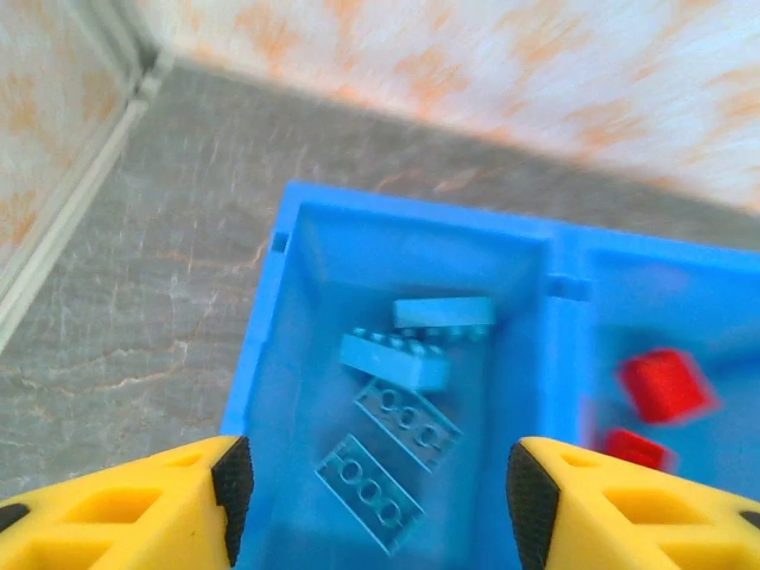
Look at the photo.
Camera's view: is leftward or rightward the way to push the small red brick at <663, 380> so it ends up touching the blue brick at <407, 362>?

leftward

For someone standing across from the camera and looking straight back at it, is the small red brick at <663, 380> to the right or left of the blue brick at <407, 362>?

left

